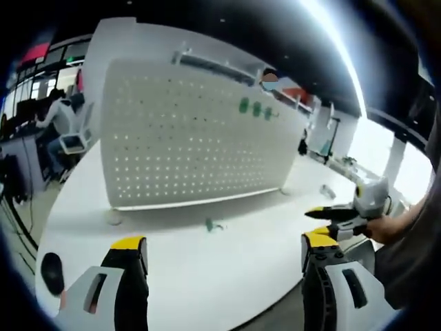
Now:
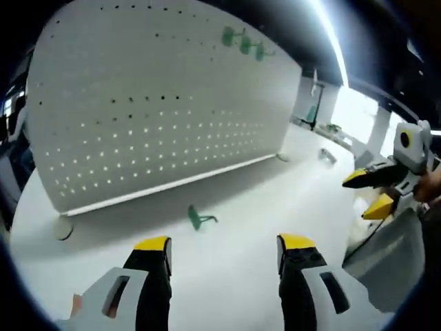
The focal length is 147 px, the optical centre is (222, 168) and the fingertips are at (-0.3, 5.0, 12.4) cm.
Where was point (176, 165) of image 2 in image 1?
[196, 190]
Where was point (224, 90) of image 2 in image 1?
[238, 143]
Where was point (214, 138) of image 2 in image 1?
[228, 174]
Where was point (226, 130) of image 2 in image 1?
[237, 170]
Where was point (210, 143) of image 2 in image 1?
[225, 178]
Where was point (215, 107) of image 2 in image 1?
[230, 151]
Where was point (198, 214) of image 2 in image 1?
[212, 223]
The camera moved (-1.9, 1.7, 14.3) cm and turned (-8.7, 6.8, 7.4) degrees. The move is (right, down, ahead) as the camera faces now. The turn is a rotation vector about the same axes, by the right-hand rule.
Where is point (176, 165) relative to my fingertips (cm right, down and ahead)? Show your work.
Match in image 1: (196, 190)
Lens distortion: small
Without the rotation = (196, 190) rotated by (8.7, -6.8, -7.4) degrees = (180, 172)
Parallax in y = 172 - 165 = 7 px, too small to triangulate
Depth by eye ~ 27.8 cm
Right of the camera ~ -9.2 cm
Down from the camera ~ -0.5 cm
Offset = (right, down, depth) - fingertips = (-9.2, -0.5, 27.8) - (-0.3, 5.0, 12.4) = (-8.9, -5.5, 15.4) cm
Would the fingertips close on that exact spot? no
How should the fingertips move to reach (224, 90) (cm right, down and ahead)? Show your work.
Match in image 1: (238, 143)
Lens distortion: too large to triangulate
Depth by eye ~ 25.9 cm
Right of the camera ~ 0.3 cm
Down from the camera ~ -15.3 cm
Offset = (right, down, depth) - fingertips = (0.3, -15.3, 25.9) - (-0.3, 5.0, 12.4) = (0.6, -20.3, 13.5) cm
Would the fingertips close on that exact spot? no
